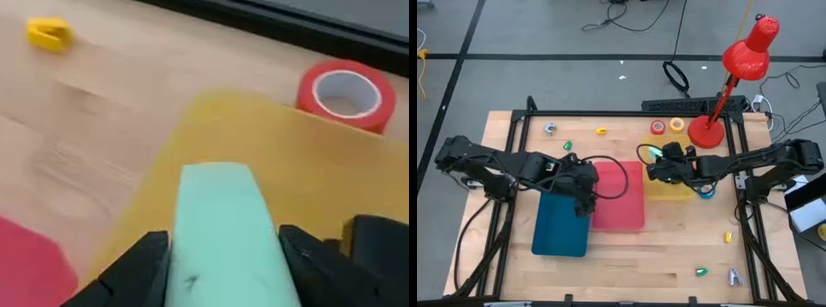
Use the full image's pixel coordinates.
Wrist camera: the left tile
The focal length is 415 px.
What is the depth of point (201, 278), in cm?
8.5
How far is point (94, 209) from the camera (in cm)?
25.8
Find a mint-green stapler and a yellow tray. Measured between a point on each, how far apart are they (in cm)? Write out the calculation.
Mint-green stapler: pixel (216, 216), depth ≈ 11.1 cm
Yellow tray: pixel (283, 177), depth ≈ 23.9 cm
Difference across the image ≈ 5.0 cm
Depth difference = 23.9 - 11.1 = 12.8 cm
Distance = sqrt(difference across the image^2 + depth difference^2) = sqrt(5.0^2 + 12.8^2) = 13.7 cm
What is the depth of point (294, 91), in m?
0.30
